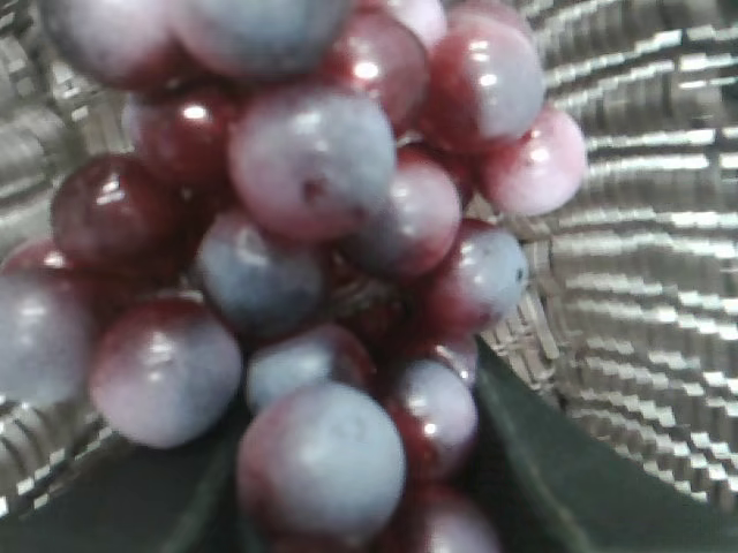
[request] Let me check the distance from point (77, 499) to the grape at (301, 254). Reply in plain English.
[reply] roughly 4.1 centimeters
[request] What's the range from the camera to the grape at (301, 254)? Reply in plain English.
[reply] It's about 8.3 centimeters away.
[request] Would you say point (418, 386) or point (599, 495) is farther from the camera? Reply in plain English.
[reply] Point (418, 386) is the more distant one.
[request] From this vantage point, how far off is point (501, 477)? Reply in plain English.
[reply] 8.6 centimeters from the camera.
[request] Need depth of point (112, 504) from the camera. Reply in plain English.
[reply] The depth is 6.4 centimeters.
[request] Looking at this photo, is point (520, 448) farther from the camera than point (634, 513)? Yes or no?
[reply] yes
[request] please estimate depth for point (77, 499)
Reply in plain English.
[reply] Close to 6.5 centimeters.
